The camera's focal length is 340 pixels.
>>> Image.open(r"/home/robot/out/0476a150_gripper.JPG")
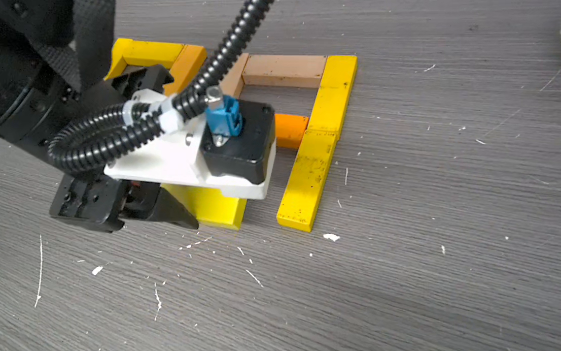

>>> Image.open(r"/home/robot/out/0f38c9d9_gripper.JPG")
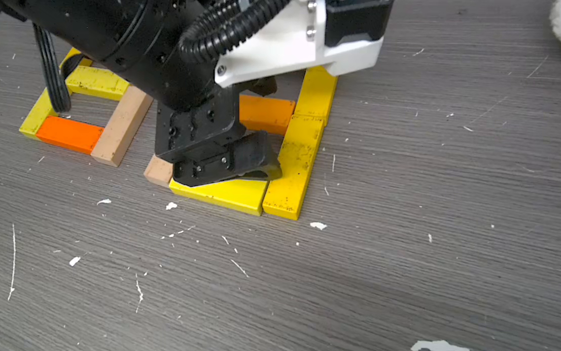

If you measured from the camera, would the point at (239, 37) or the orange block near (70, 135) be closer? The point at (239, 37).
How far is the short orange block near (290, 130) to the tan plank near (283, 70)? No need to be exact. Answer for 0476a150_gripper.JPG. 7 cm.
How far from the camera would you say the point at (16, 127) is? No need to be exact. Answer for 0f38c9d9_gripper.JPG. 39 cm.
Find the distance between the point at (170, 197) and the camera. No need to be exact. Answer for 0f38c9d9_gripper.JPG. 31 cm.
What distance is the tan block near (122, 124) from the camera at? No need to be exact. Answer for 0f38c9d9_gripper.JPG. 34 cm.
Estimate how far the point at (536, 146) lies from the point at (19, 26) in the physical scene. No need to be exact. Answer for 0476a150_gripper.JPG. 34 cm.
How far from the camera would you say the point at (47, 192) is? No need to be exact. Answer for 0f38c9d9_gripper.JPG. 33 cm.
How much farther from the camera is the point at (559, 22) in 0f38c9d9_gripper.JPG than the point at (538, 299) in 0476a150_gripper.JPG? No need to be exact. 5 cm.
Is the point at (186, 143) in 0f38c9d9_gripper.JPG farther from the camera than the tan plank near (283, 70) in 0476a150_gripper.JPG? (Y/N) N.
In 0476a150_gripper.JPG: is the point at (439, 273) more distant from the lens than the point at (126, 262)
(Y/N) N.
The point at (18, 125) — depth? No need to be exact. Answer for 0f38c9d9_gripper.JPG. 39 cm.
